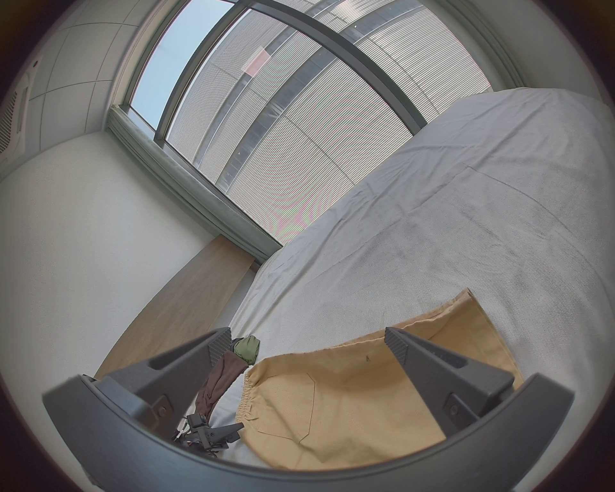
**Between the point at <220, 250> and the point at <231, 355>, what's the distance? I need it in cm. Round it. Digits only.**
98

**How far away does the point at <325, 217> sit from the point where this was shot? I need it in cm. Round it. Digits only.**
99

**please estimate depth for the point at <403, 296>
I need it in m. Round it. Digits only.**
0.25

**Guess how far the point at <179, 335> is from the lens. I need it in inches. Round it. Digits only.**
29

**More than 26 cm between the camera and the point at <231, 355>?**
Yep

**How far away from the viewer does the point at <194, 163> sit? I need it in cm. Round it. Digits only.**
122

